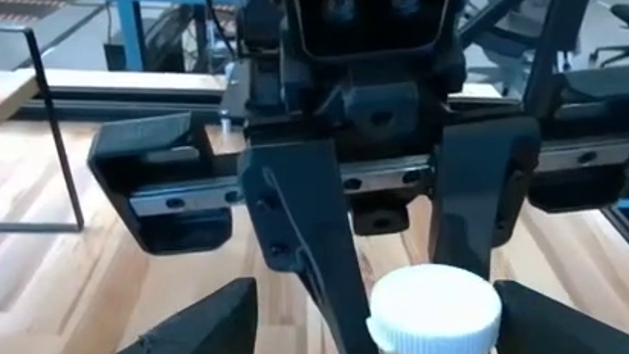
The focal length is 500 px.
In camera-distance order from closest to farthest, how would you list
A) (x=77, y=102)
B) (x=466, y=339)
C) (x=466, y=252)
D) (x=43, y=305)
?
1. (x=466, y=339)
2. (x=466, y=252)
3. (x=43, y=305)
4. (x=77, y=102)

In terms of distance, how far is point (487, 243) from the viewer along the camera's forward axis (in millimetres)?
148

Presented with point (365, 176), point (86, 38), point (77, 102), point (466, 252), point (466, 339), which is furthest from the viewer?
point (86, 38)

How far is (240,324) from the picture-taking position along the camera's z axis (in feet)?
0.29

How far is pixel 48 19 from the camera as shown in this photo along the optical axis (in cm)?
379.1

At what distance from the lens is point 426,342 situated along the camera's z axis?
0.09 metres

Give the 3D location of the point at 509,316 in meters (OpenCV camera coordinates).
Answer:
(0.038, 0.028, 0.094)

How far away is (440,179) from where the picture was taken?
155mm

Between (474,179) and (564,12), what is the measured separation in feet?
1.78

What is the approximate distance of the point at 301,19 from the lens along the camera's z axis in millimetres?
157

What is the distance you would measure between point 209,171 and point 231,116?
0.46 meters

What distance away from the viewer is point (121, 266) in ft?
1.38

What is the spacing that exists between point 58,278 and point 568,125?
15.44 inches

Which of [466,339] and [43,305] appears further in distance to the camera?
[43,305]

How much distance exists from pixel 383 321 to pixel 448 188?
0.07 meters

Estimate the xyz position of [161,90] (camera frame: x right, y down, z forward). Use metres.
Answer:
(-0.213, -0.119, 0.714)

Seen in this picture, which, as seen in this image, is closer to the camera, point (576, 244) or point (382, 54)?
point (382, 54)

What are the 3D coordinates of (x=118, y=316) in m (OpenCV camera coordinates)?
(-0.147, 0.105, 0.370)

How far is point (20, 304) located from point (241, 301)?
364 mm

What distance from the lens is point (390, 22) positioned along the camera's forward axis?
0.528 ft

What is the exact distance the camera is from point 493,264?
0.43 metres

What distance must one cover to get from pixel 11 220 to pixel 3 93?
0.17 metres

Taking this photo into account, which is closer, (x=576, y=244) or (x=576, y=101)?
(x=576, y=101)
